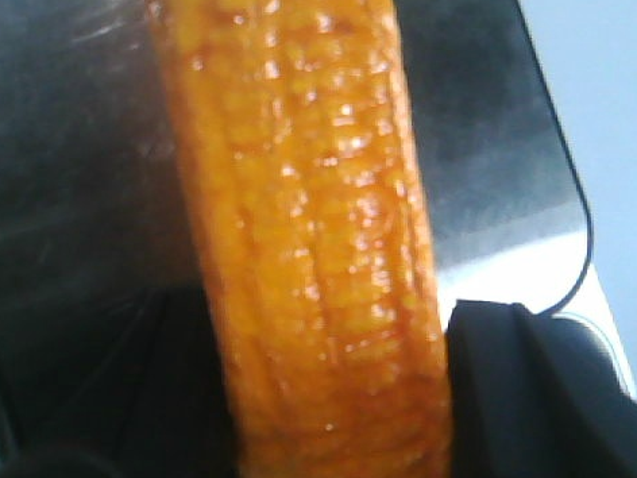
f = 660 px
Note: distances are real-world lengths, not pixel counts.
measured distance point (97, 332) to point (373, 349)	61 mm
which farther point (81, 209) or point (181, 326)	point (81, 209)
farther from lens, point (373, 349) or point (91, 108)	point (91, 108)
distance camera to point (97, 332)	127 mm
